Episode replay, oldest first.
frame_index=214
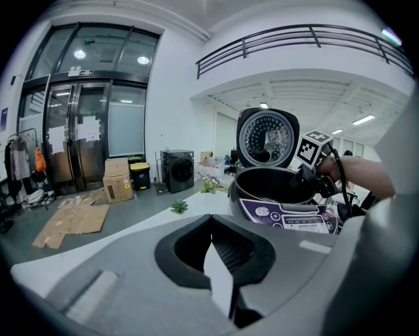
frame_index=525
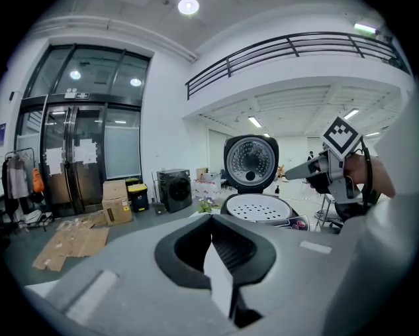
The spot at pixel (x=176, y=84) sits 2.56 metres from the camera.
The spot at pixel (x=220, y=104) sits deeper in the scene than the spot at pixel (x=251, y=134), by 1.80 metres.
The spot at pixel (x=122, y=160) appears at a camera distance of 2.01 metres.
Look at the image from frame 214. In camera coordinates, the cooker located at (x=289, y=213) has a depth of 0.13 metres.
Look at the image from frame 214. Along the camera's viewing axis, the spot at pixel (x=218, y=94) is 2.76 metres out.
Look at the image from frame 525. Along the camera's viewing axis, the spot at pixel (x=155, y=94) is 2.16 metres out.
